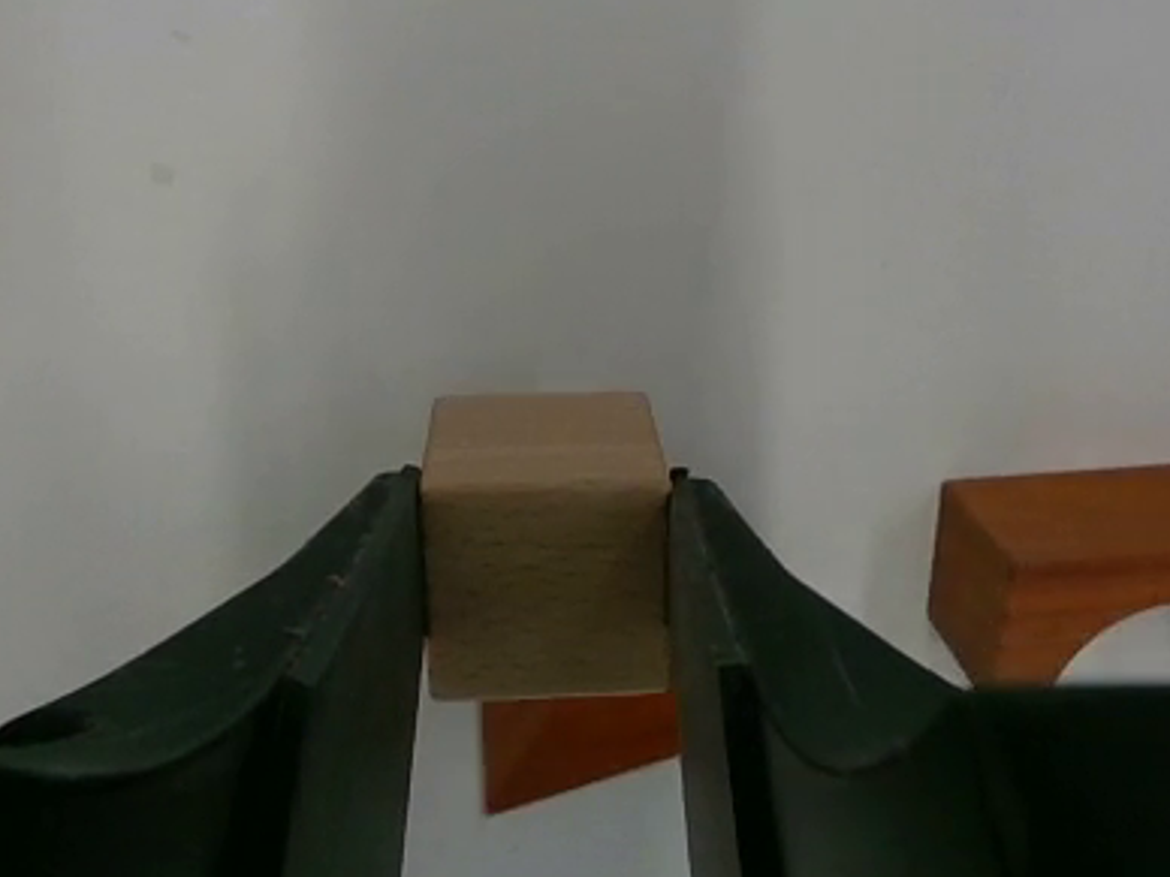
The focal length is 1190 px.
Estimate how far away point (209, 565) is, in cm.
19.8
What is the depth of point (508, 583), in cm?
14.1
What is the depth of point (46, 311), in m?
0.179
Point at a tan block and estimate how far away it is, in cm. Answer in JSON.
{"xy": [547, 489], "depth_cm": 13.7}
